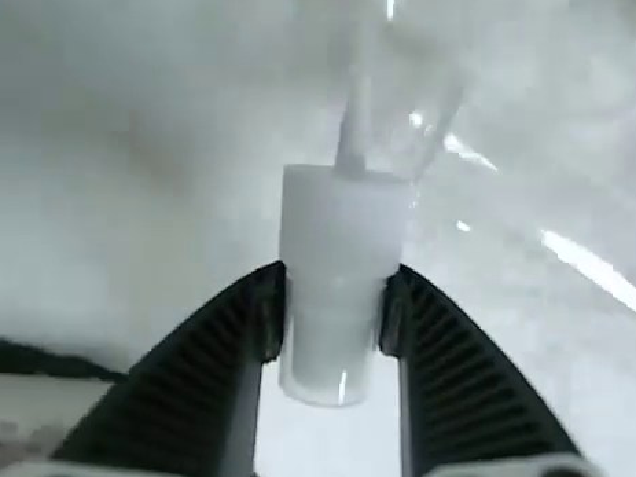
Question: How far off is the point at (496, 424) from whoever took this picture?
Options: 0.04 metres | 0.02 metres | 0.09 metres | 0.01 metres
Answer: 0.09 metres

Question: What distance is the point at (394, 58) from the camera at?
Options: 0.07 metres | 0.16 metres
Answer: 0.16 metres

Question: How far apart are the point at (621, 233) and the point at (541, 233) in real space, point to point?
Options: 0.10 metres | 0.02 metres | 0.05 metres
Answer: 0.02 metres

